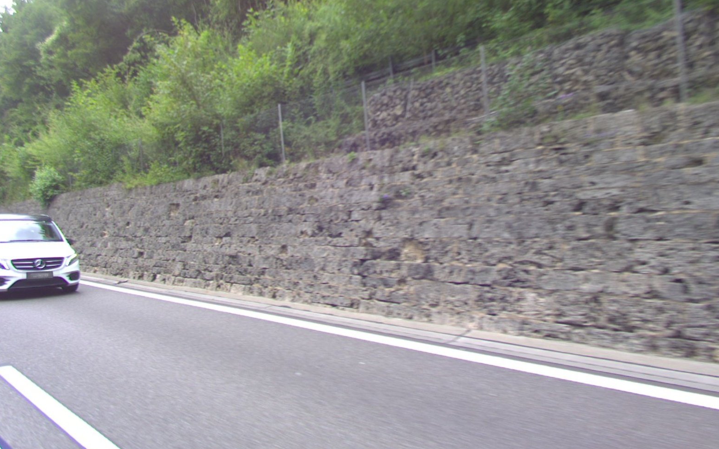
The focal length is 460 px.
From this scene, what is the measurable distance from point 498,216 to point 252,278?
18.0 feet

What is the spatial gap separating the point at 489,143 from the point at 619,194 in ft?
6.34

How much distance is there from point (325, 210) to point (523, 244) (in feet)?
13.0

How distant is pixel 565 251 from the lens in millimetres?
5703

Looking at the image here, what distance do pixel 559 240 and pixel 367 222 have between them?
3.28m

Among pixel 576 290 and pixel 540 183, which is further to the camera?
pixel 540 183

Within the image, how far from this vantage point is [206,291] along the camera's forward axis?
10.6 metres

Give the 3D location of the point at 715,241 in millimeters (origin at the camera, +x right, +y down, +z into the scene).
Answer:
(3712, 169, 4762)

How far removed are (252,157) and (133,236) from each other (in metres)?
5.24

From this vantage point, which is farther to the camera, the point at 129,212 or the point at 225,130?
the point at 129,212

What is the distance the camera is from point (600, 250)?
5467 millimetres

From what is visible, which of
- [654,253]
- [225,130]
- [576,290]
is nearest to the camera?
[654,253]

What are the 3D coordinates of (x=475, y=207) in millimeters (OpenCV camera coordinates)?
(1703, -238, 6701)

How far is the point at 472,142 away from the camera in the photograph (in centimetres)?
701

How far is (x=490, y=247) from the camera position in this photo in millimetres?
6355

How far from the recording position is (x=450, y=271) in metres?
6.68

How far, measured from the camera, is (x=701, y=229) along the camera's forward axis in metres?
4.85

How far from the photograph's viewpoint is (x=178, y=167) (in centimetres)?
1600

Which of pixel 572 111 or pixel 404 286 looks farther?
pixel 404 286

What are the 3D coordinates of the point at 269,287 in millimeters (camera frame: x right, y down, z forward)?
(-1804, 1233, 9272)

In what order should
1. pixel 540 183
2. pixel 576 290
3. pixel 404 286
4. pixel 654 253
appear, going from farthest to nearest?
pixel 404 286, pixel 540 183, pixel 576 290, pixel 654 253

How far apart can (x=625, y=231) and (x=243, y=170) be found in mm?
8443

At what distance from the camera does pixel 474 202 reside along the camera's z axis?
6770mm
